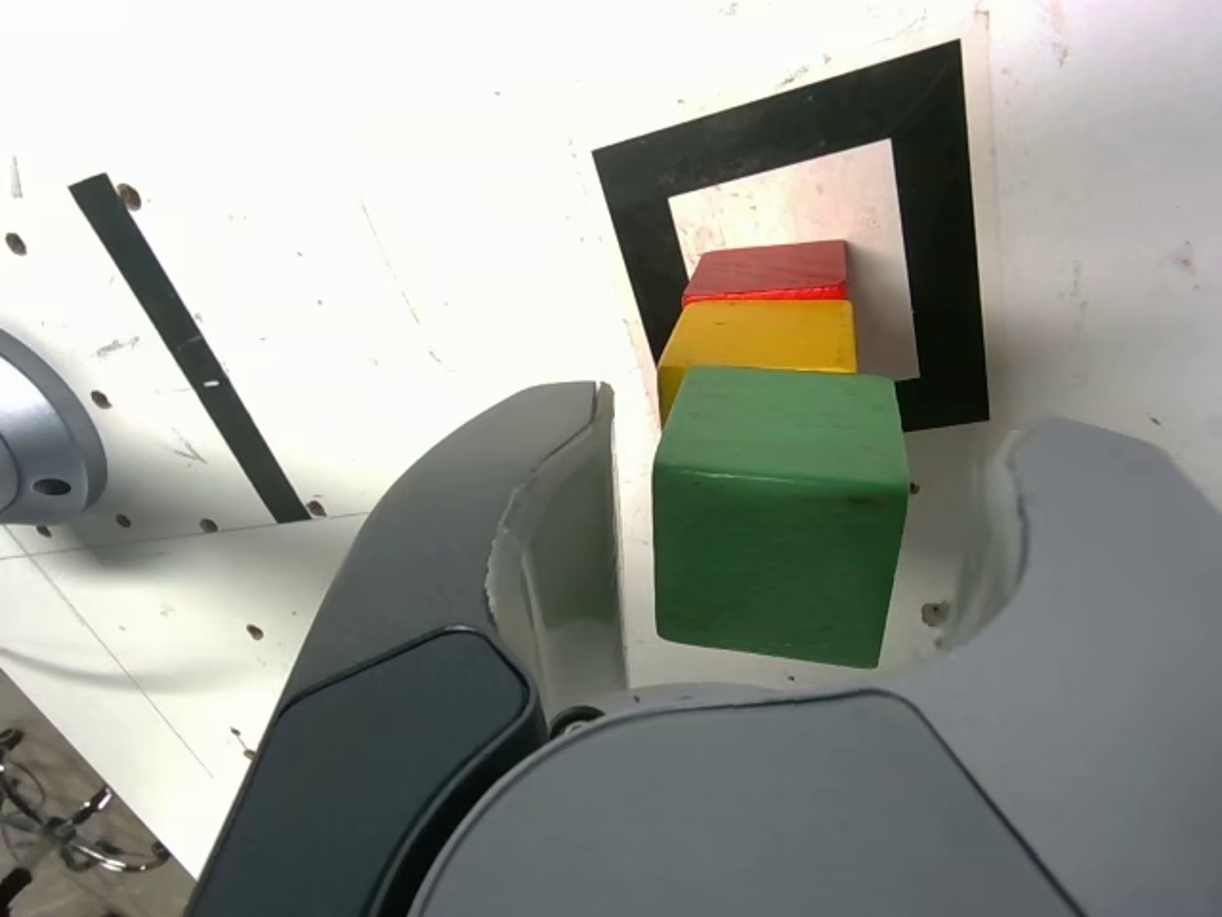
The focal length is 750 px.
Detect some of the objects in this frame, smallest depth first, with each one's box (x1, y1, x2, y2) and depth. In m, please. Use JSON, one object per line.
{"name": "yellow wooden block", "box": [659, 300, 857, 422], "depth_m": 0.165}
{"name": "red wooden block", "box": [682, 241, 848, 306], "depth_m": 0.191}
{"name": "silver metal cylinder", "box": [0, 332, 107, 523], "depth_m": 0.320}

